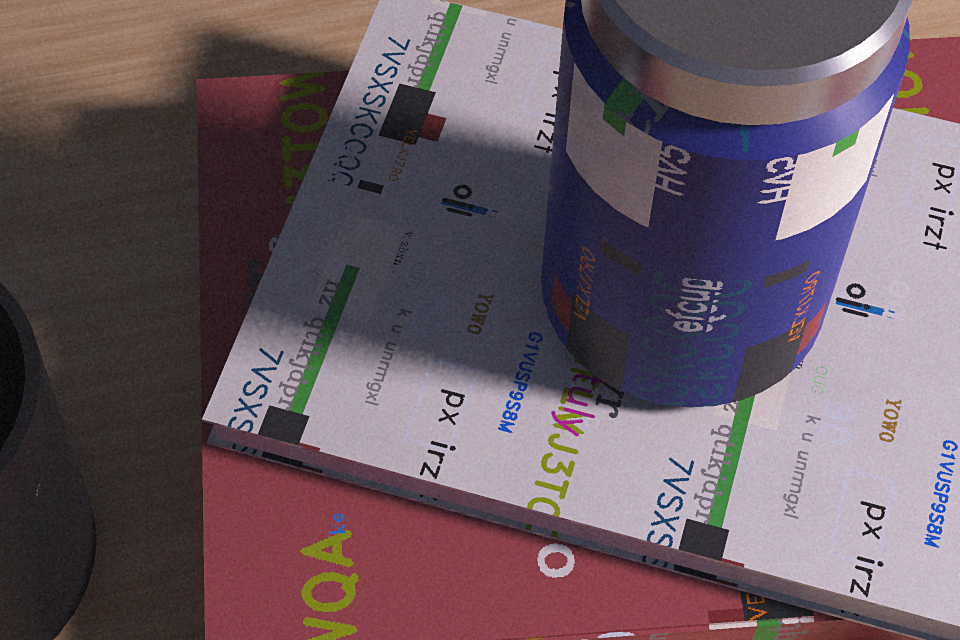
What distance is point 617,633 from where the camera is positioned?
1.380 ft

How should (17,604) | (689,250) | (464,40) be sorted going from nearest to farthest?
(689,250) < (17,604) < (464,40)

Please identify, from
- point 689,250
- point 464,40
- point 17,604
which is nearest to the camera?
point 689,250

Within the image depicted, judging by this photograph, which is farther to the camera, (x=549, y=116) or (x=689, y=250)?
(x=549, y=116)

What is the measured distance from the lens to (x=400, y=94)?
481mm

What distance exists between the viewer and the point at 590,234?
15.47 inches

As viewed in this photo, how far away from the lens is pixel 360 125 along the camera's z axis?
1.561ft

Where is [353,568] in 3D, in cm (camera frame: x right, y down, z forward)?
(-2.8, 5.5, 42.6)

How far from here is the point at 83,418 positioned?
1.551ft

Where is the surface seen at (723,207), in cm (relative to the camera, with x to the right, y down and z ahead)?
(4.6, -2.1, 36.4)

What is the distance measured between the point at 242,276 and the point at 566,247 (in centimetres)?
9.5

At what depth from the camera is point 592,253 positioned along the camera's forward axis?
0.397 m

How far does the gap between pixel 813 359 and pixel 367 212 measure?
11.0 centimetres

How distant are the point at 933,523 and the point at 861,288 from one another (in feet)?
0.201

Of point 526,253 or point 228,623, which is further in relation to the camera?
point 526,253

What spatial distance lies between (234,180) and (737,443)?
0.466ft

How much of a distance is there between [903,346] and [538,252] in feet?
0.286

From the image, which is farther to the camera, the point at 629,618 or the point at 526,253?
the point at 526,253

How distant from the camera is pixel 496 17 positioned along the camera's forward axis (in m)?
0.495

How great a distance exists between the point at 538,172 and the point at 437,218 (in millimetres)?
28

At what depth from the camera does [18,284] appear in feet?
1.616

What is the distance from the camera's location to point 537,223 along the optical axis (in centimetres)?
46.2

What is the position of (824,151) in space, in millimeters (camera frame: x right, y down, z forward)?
(63, -31, 354)
